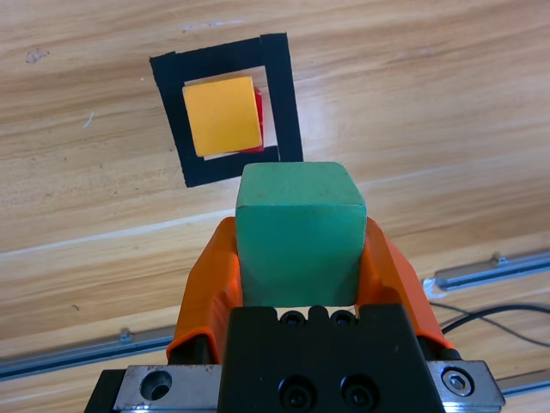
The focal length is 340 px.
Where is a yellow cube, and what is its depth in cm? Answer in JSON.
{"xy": [222, 114], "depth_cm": 18.7}
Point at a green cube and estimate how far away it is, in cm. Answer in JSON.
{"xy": [299, 232], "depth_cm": 10.8}
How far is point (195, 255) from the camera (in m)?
0.315
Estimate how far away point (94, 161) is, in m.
0.271
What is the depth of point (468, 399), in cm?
7.0
